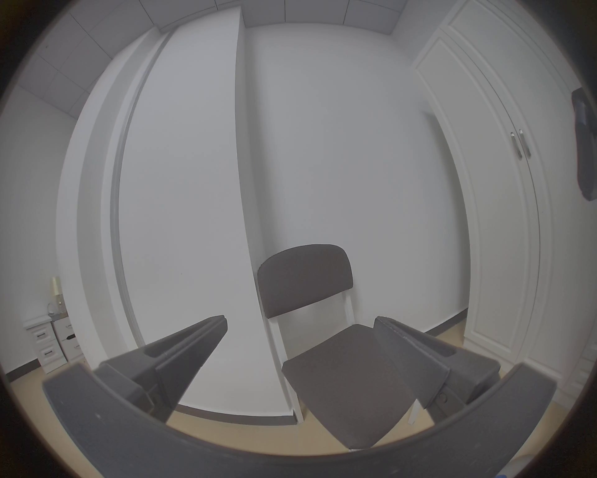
(1) I'm trying to tell which is farther from the camera, pixel (257, 225) or pixel (194, 192). Tell me briefly.
Solution: Comparing pixel (257, 225) with pixel (194, 192), the object at greater depth is pixel (257, 225).
(2) What is the depth value of pixel (316, 154)? Tell me briefly.
Solution: The range from the camera to pixel (316, 154) is 76.7 cm.
(3) Assess if pixel (237, 273) is at a larger distance from the camera than pixel (337, 238).
Solution: nope
(4) For this image, is pixel (216, 215) less than 20 cm away from the camera?
Solution: nope
(5) Depth of pixel (341, 343) from the viewer? Tell me briefly.
Solution: Pixel (341, 343) is at a depth of 50.6 cm.
(6) Determine the distance from pixel (337, 238) to pixel (341, 343). Tell me briefly.
Solution: The 3D distance between pixel (337, 238) and pixel (341, 343) comes to 46.7 cm.
